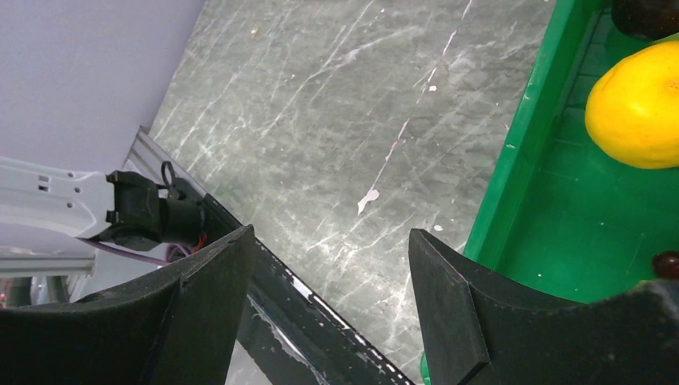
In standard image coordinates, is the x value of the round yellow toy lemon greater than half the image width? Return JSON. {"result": "yes"}
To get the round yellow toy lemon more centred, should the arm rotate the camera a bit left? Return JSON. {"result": "no"}
